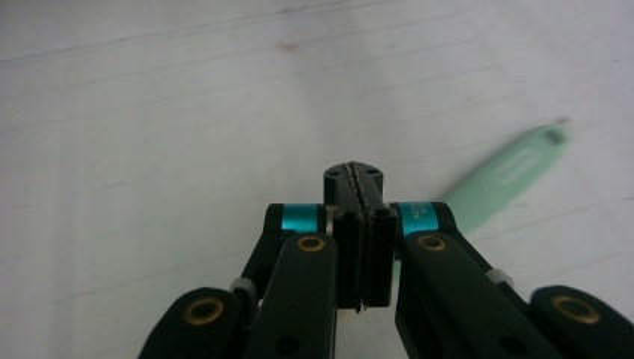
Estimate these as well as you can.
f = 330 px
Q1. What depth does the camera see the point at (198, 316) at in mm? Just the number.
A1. 51

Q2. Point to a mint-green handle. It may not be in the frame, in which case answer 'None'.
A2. (504, 175)

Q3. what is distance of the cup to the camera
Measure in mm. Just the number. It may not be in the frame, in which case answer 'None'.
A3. None

